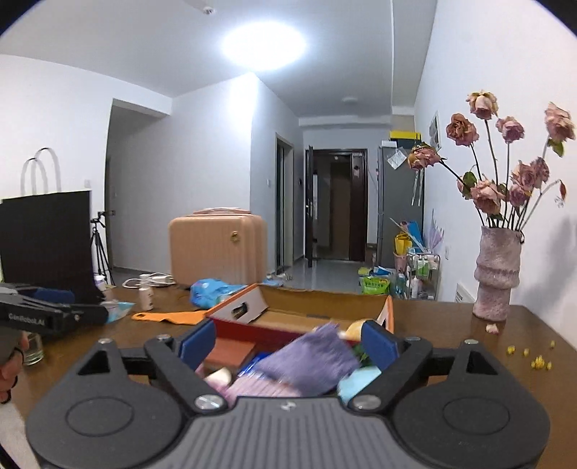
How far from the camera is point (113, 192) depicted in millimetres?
3523

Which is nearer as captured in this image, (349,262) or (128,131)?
(128,131)

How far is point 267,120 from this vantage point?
10.340 feet

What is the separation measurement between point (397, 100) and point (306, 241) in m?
2.85

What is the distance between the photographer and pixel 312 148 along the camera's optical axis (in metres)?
4.50

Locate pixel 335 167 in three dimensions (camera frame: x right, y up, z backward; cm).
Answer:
(81.7, 168.1, -458.3)

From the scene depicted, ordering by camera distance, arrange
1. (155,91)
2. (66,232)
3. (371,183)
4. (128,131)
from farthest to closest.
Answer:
(371,183)
(128,131)
(155,91)
(66,232)

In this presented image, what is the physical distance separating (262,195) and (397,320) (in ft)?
9.45

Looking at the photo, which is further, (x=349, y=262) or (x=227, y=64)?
(x=349, y=262)

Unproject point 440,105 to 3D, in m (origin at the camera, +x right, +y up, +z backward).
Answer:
(1.198, 1.235, -1.609)

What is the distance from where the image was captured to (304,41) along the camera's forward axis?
1966 mm

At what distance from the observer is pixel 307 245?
187.90 inches

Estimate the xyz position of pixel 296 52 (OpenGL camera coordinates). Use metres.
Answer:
(0.068, 2.180, -2.179)

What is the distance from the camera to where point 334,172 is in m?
4.61

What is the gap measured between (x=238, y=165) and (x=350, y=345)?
285.2 cm

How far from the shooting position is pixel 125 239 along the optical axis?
11.723 feet

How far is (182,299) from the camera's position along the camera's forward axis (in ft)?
2.36

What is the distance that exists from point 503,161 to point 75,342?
1.47m

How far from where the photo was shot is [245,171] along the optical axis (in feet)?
9.39

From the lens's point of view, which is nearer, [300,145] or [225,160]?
[225,160]

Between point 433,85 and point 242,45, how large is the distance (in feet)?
6.06

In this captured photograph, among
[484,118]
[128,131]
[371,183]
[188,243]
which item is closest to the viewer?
[484,118]

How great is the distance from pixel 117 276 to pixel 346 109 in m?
4.31
